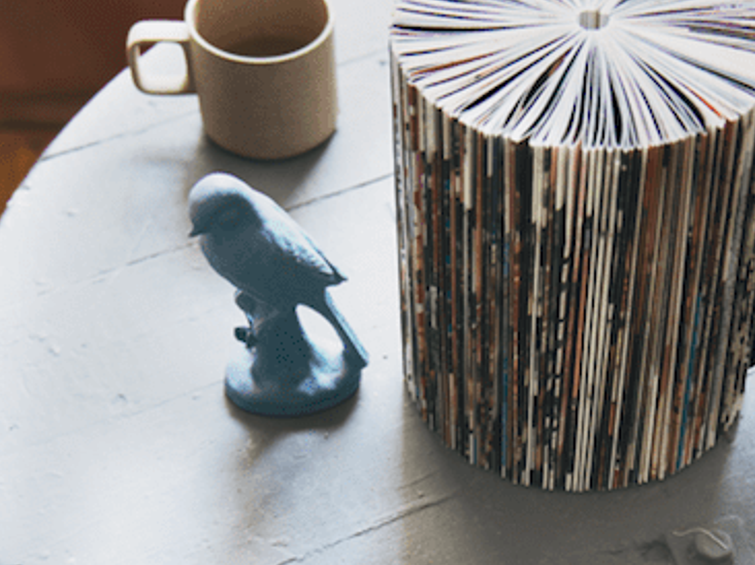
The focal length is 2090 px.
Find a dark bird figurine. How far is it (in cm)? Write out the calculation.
Location: (275, 302)
Edges: (223, 174), (318, 411)
Size in pixels = √((318 - 223)² + (411 - 174)²) = 255 px
True size ≈ 12.2 cm
Distance = focal length × true size / size in pixels = 2090 × 12.2 / 255 = 100.0 cm
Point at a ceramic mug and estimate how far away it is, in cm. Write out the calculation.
Location: (250, 60)
Edges: (186, 11), (335, 124)
Size in pixels = √((335 - 186)² + (124 - 11)²) = 187 px
True size ≈ 10.0 cm
Distance = focal length × true size / size in pixels = 2090 × 10.0 / 187 = 111.8 cm
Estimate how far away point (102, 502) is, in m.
1.01
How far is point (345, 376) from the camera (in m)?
1.04
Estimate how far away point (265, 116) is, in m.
1.12
